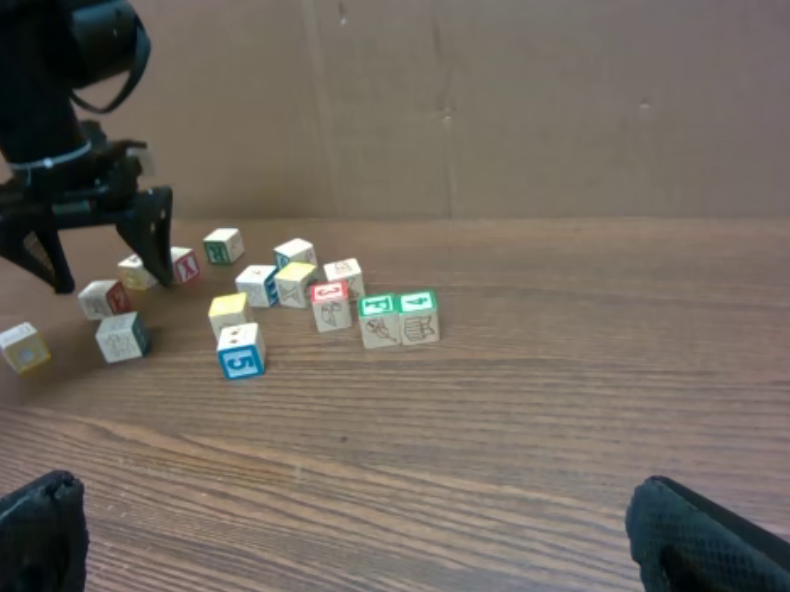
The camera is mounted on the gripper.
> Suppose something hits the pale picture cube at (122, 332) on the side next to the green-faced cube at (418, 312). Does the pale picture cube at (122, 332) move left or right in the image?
left
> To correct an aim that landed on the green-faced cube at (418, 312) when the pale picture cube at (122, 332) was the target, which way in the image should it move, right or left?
left
